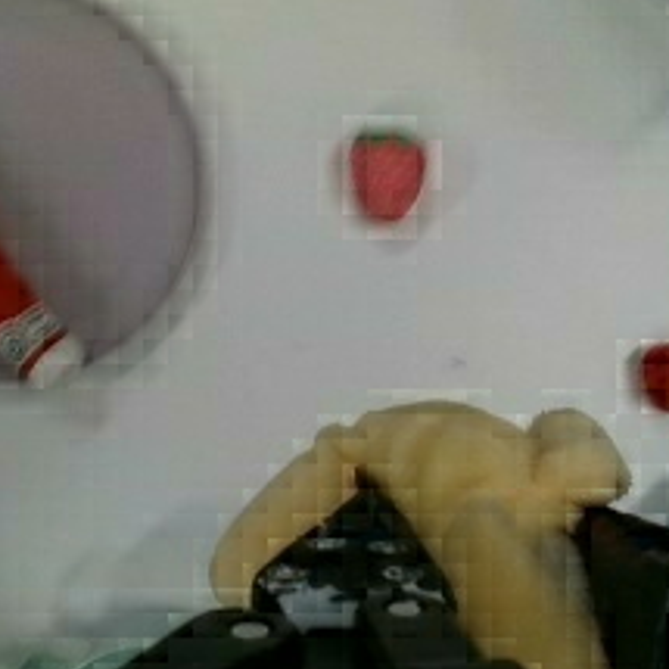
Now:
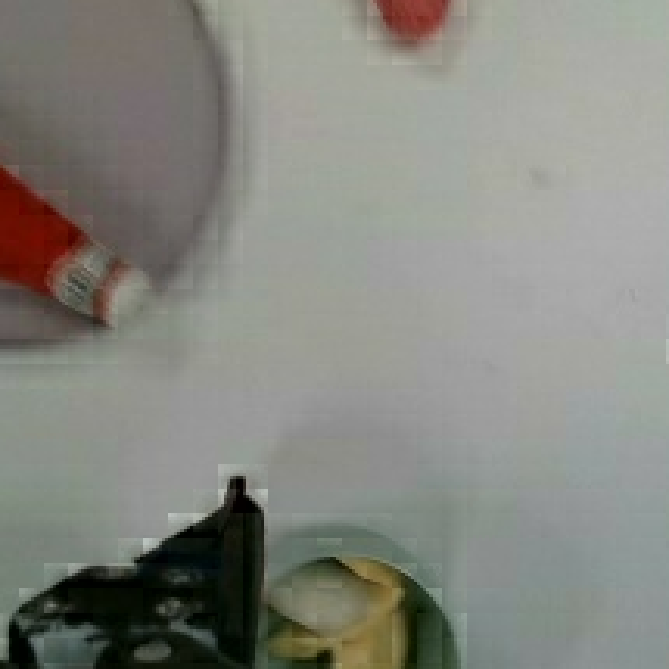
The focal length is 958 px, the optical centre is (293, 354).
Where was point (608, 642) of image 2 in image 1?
hidden
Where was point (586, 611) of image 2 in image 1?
hidden
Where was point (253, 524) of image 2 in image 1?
on the gripper
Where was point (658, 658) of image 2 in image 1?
hidden
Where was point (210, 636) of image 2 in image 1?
on the gripper
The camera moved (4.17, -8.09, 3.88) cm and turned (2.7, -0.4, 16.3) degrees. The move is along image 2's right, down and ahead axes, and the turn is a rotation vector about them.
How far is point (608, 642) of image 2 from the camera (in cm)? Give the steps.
Match in image 1: hidden, so can't triangulate
Depth by eye ~ 54.9 cm
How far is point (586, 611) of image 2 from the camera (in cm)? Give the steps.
Match in image 1: hidden, so can't triangulate
Depth by eye ~ 54.8 cm
